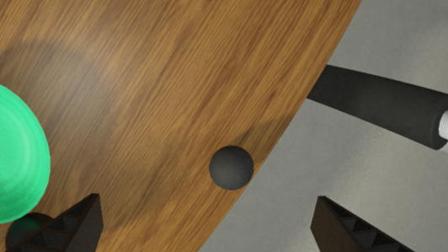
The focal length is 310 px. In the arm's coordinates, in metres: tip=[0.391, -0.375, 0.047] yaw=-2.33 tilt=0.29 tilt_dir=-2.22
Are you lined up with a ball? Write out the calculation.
Ball: pixel (231, 168)
Where the gripper would land: (151, 120)
Gap right in the picture ≈ 0.059 m
Gap up in the picture ≈ -0.034 m
Picture right, in the arm's axes = (cos(yaw), sin(yaw)) = (cos(-2.33), sin(-2.33)) = (-0.688, -0.725)
Picture up, in the arm's axes = (-sin(yaw), cos(yaw)) = (0.725, -0.688)
Move = gap right · picture right + gap up · picture up = 0.059 · (-0.688, -0.725) + (-0.034) · (0.725, -0.688) = (-0.065, -0.019) m
Goal = tip + move = (0.391, -0.375) + (-0.065, -0.019) = (0.326, -0.394) m
Distance to move = √((-0.065)² + (-0.019)²) = 0.068 m
Lined up (within 0.02 m)? 0.068 ≥ 0.02, so no
